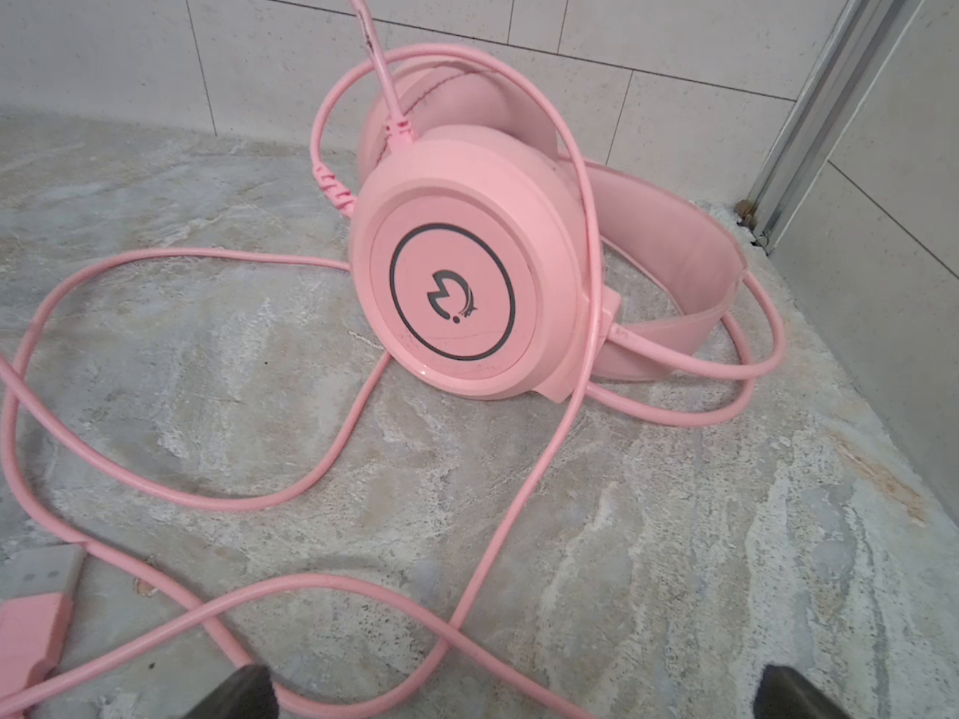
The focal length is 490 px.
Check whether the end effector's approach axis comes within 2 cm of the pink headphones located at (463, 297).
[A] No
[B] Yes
A
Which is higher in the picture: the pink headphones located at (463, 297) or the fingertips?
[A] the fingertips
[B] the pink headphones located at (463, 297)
B
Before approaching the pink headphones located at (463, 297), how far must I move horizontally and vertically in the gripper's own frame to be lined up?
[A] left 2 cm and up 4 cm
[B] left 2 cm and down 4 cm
A
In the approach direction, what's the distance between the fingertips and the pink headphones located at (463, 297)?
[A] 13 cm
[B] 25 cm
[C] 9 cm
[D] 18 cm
A
